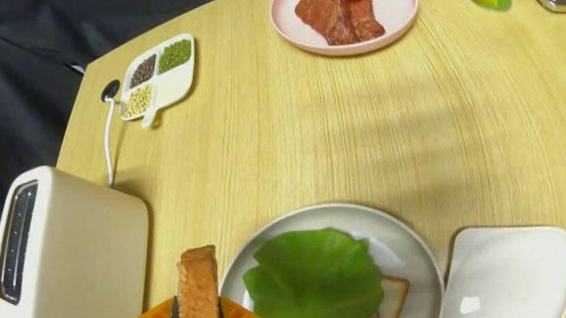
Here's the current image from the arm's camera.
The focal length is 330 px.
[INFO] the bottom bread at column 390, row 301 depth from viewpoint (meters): 0.234
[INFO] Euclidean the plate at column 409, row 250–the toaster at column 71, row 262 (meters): 0.306
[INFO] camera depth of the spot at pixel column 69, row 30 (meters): 0.754
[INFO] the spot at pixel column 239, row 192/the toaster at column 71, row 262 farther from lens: spot at pixel column 239, row 192
